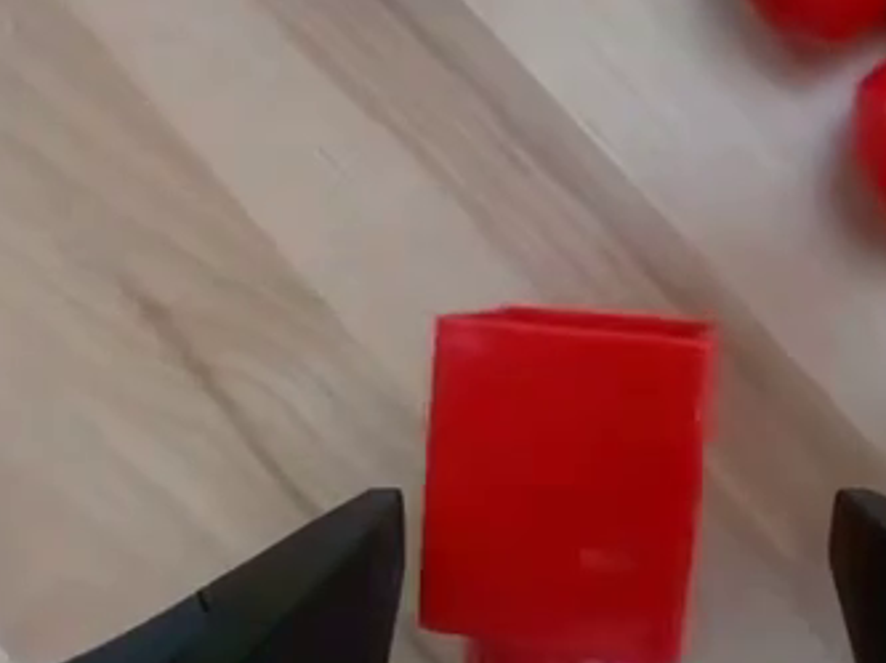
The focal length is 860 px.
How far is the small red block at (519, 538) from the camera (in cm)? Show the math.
Real size ≈ 3.0 cm
Edges: (421, 531), (694, 551)
Size in pixels = √((694 - 421)² + (551 - 531)²) = 274 px
Depth = focal length · real size / size in pixels = 860 · 3.0 / 274 = 9.4 cm
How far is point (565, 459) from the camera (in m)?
0.091
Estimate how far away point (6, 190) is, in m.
0.144
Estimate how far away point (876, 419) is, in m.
0.115
